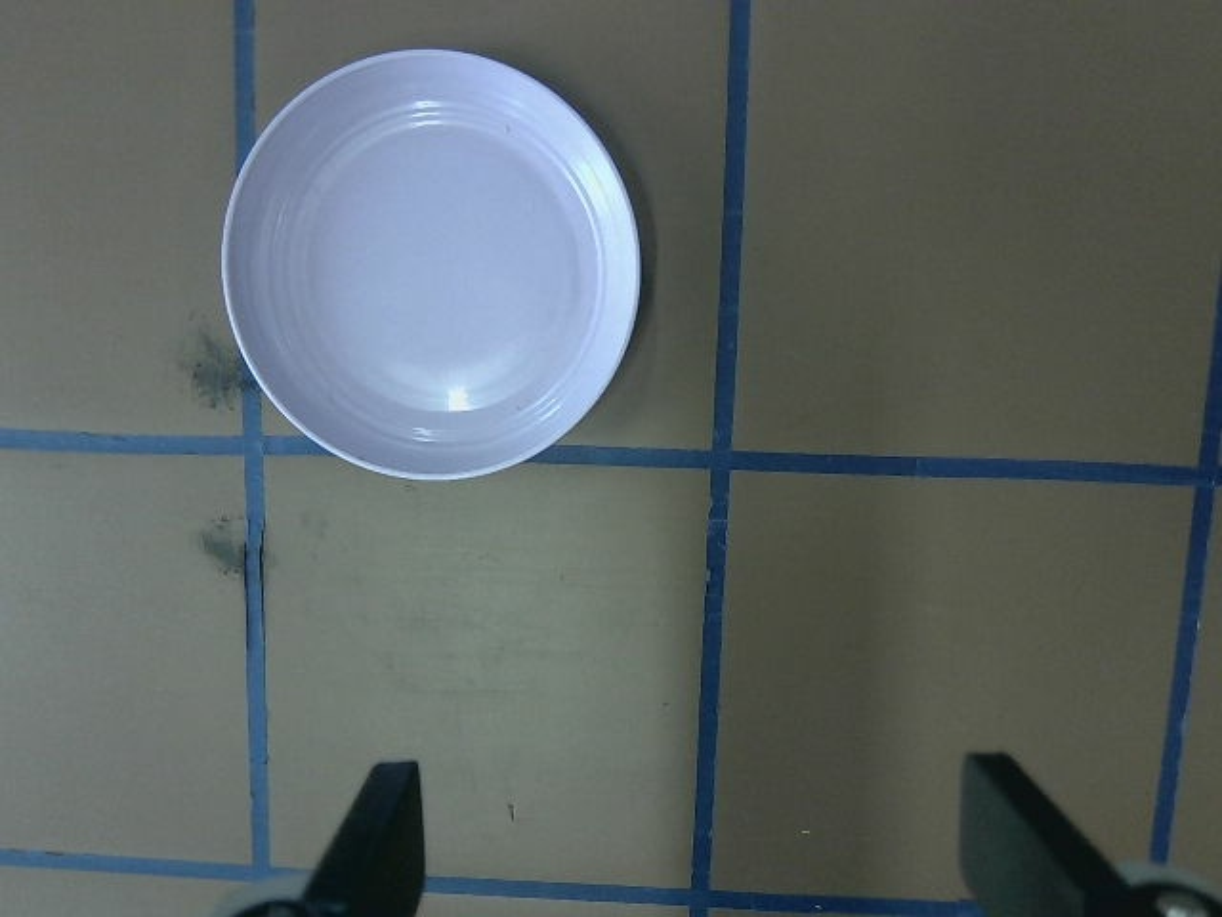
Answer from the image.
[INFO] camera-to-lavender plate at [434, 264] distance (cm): 43.5
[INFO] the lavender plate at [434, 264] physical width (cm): 19.8
